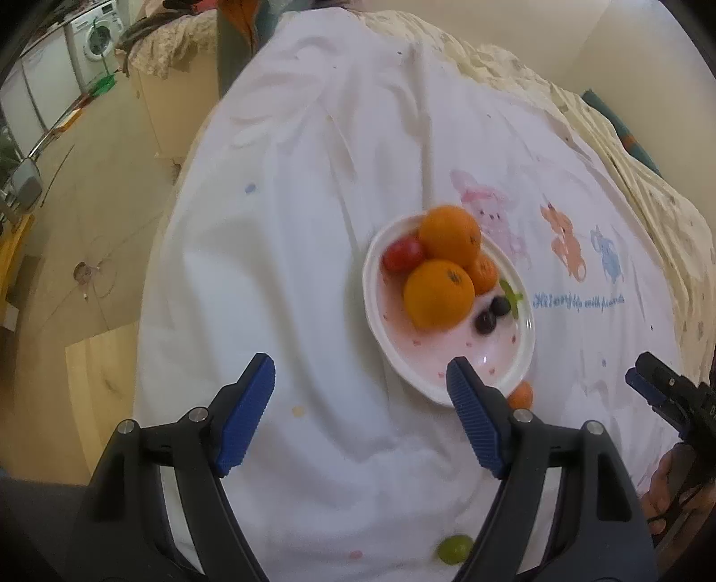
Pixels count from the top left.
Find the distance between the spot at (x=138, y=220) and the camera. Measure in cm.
68.8

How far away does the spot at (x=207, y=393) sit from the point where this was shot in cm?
15.4

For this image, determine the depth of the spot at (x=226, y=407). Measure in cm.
7.6

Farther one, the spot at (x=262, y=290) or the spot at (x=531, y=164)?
spot at (x=531, y=164)

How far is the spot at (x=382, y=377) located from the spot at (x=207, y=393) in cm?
13.1

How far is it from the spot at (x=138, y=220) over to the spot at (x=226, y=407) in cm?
97.1

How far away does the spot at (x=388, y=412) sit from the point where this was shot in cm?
19.8

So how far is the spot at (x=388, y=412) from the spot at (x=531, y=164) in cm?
49.3

